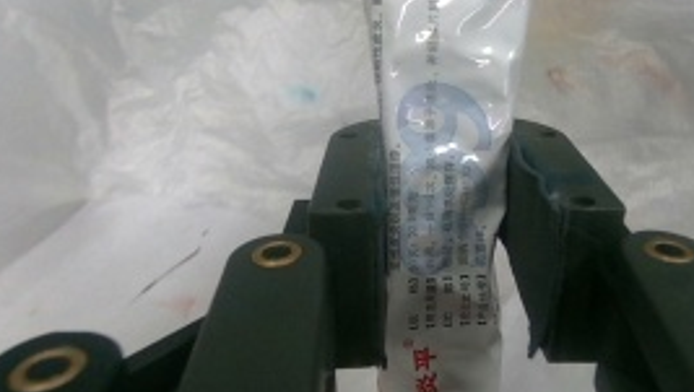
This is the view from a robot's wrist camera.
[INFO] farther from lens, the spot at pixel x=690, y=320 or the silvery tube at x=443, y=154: The silvery tube at x=443, y=154.
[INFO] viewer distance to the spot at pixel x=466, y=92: 86 mm.
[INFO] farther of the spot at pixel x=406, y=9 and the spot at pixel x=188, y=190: The spot at pixel x=188, y=190.
